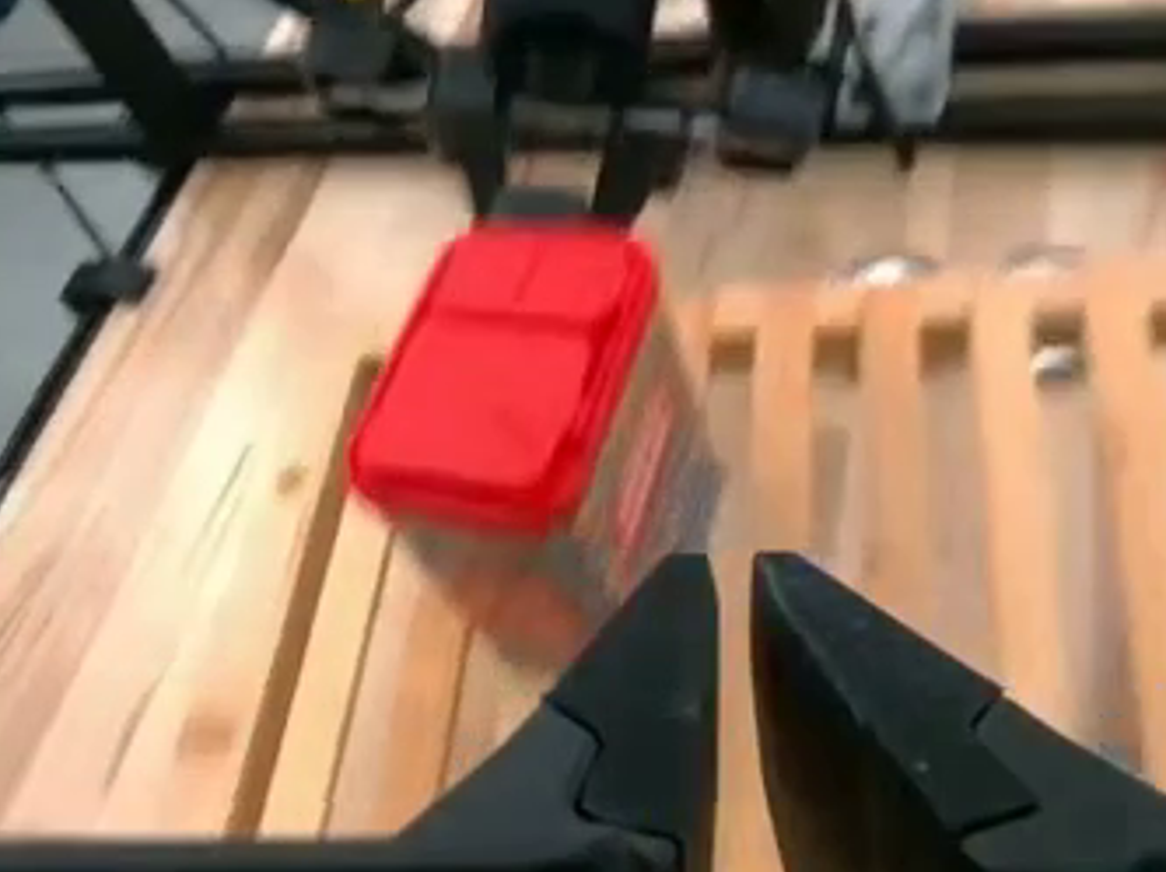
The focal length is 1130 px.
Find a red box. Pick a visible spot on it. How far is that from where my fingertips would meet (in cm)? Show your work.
Where the fingertips would meet: pixel (727, 607), depth ~ 10.9 cm
Red box: pixel (512, 376), depth ~ 20.3 cm
Forward = object depth - fingertip depth = 20.3 - 10.9 = 9.4 cm
Right of the fingertips ~ -2.9 cm
Down from the fingertips ~ -2.5 cm
Total distance = sqrt(forward**2 + right**2 + down**2) = sqrt(9.4**2 + (-2.9)**2 + (-2.5)**2) = 10.1 cm
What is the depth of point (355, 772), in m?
0.258
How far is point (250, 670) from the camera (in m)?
0.481
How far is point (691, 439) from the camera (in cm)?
25.6
